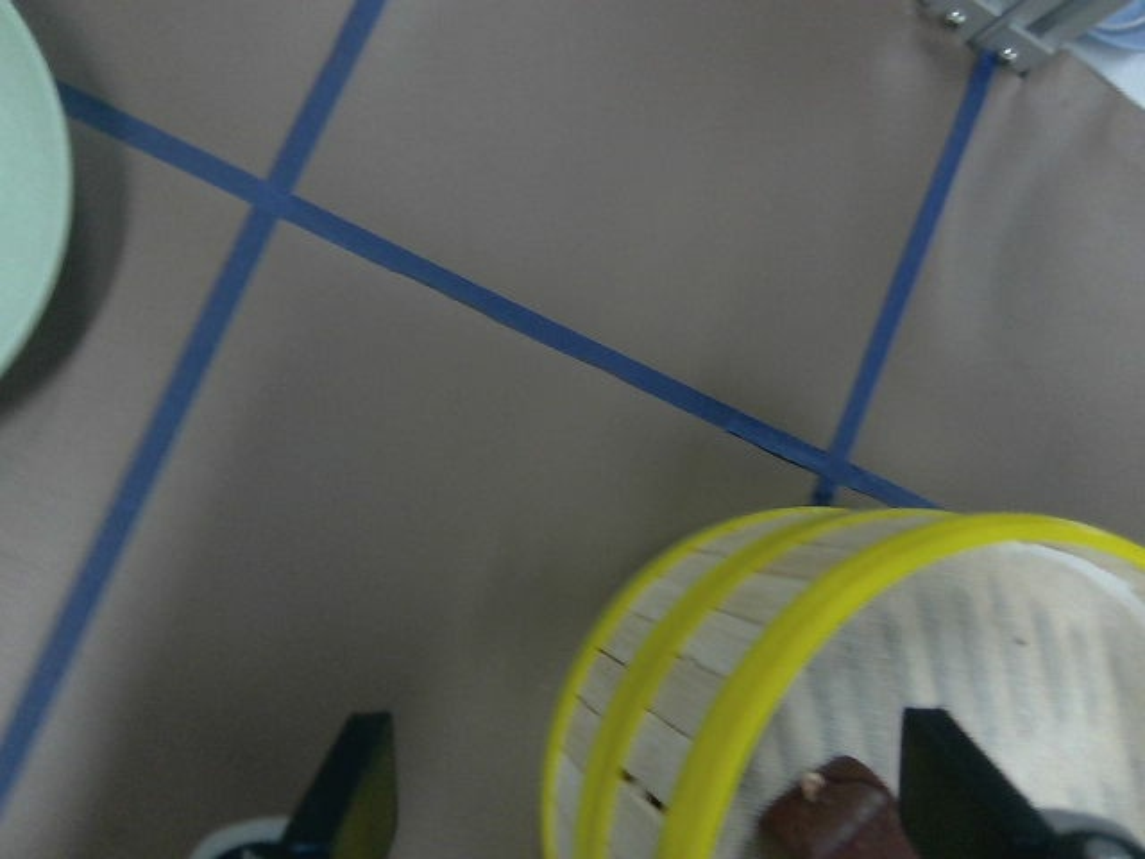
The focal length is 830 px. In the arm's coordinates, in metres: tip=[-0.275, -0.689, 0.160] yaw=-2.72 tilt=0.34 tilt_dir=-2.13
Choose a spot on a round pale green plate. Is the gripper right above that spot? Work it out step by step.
Round pale green plate: pixel (33, 133)
Spot straight below the gripper: (495, 619)
Offset right in the image: about -0.155 m
Offset up in the image: about 0.164 m
Image right, in the arm's axes = (cos(yaw), sin(yaw)) = (cos(-2.72), sin(-2.72)) = (-0.912, -0.409)
Image up, in the arm's axes = (-sin(yaw), cos(yaw)) = (0.409, -0.912)
Move = offset right * image right + offset up * image up = -0.155 * (-0.912, -0.409) + 0.164 * (0.409, -0.912) = (0.208, -0.086) m
Target = tip + move = (-0.275, -0.689) + (0.208, -0.086) = (-0.067, -0.775) m
Length of the move = sqrt(0.208^2 + (-0.086)^2) = 0.225 m
Lined up (within 0.02 m)? 0.225 >= 0.02, so no
